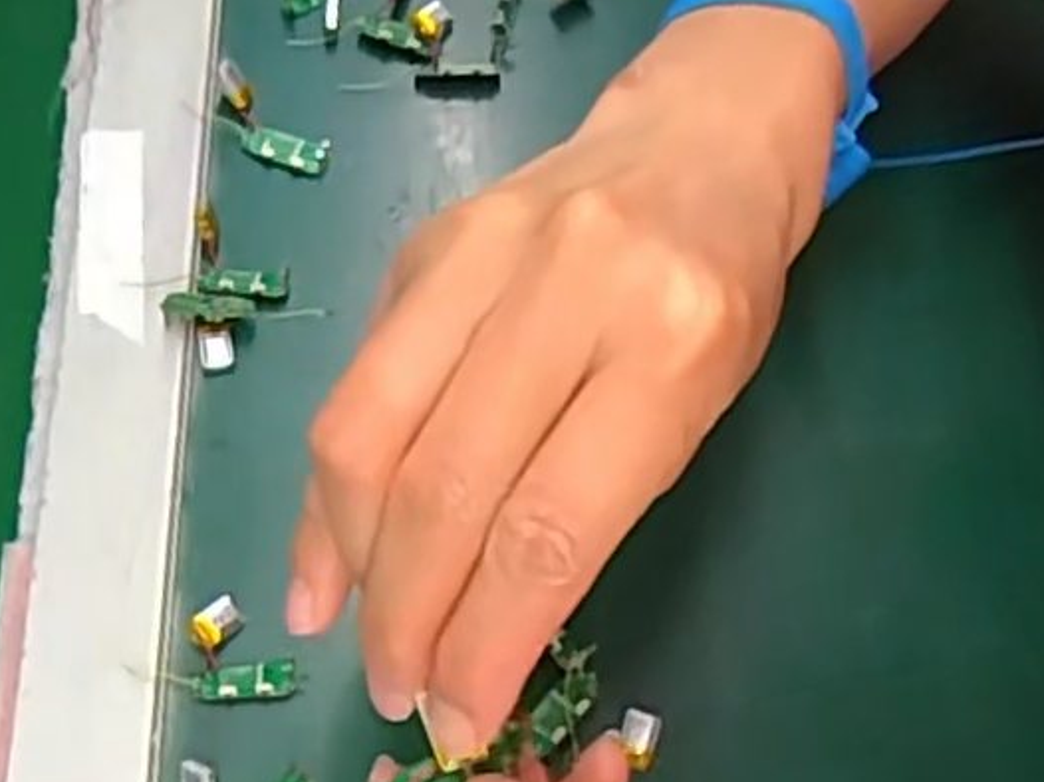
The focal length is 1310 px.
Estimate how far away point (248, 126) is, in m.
0.427
